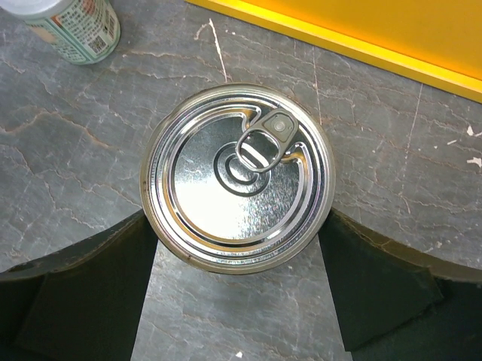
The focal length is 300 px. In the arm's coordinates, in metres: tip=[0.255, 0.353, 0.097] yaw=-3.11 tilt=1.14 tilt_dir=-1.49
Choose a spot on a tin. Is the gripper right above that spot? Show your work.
Tin: pixel (238, 165)
Where the gripper would land: (237, 214)
Offset right in the picture ~ 0.002 m
Offset up in the picture ~ 0.021 m
Picture right, in the arm's axes = (cos(yaw), sin(yaw)) = (cos(-3.11), sin(-3.11)) = (-1.000, -0.032)
Picture up, in the arm's axes = (-sin(yaw), cos(yaw)) = (0.032, -1.000)
Move = offset right * picture right + offset up * picture up = 0.002 * (-1.000, -0.032) + 0.021 * (0.032, -1.000) = (-0.001, -0.021) m
Target = tip + move = (0.255, 0.353) + (-0.001, -0.021) = (0.254, 0.332) m
Length of the move = sqrt((-0.001)**2 + (-0.021)**2) = 0.021 m
Lined up (within 0.02 m)? 0.021 >= 0.02, so no
